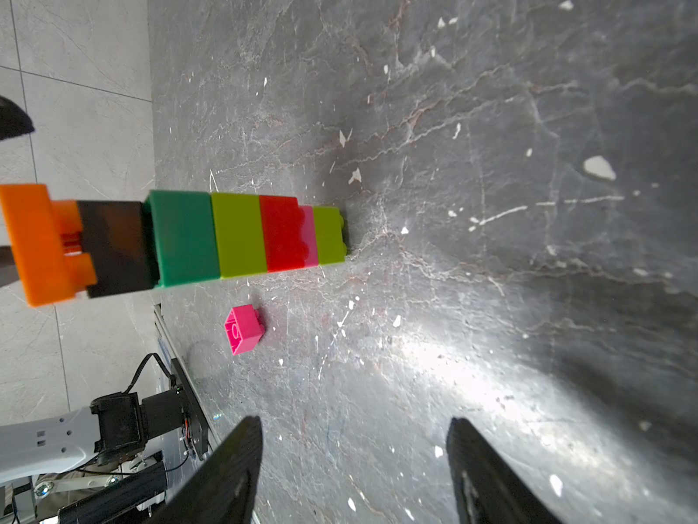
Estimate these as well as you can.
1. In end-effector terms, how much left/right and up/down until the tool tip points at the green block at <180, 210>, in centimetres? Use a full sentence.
The lateral and vertical move bringing the gripper in line with the green block at <180, 210> is 6.5 cm to the left and 5.7 cm up.
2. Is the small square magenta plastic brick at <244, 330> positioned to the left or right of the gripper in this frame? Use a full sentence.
In this image, the small square magenta plastic brick at <244, 330> sits on the gripper's left.
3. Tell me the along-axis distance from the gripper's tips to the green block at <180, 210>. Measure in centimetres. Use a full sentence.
Measured along the approach axis, the fingertips are short of the green block at <180, 210> by 3.9 cm.
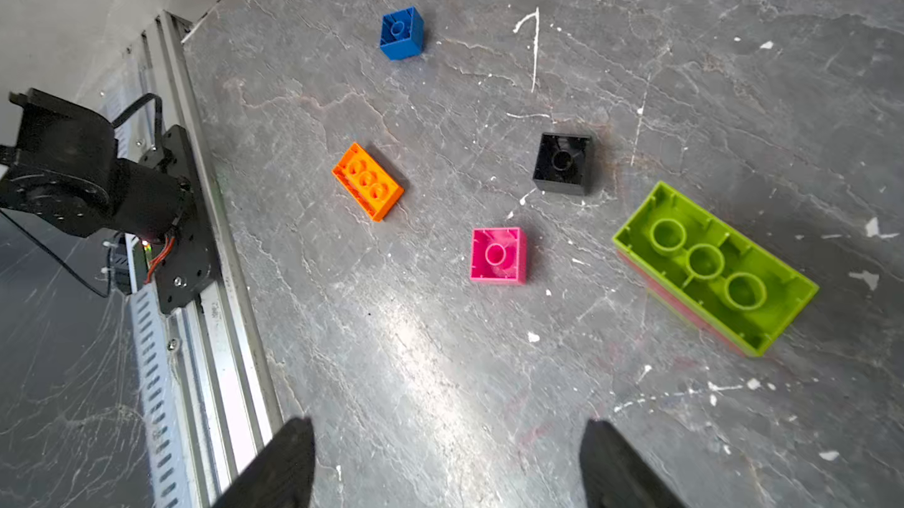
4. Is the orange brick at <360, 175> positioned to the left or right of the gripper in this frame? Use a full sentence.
In this image, the orange brick at <360, 175> sits on the gripper's left.
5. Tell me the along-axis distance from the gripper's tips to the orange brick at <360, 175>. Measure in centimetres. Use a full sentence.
Measured along the approach axis, the fingertips are short of the orange brick at <360, 175> by 24.8 cm.
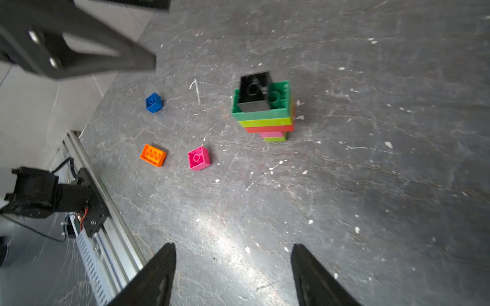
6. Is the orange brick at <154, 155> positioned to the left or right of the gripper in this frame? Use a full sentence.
In this image, the orange brick at <154, 155> sits on the gripper's left.
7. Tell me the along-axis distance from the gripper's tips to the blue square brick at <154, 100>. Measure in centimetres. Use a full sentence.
Measured along the approach axis, the fingertips are short of the blue square brick at <154, 100> by 35.5 cm.
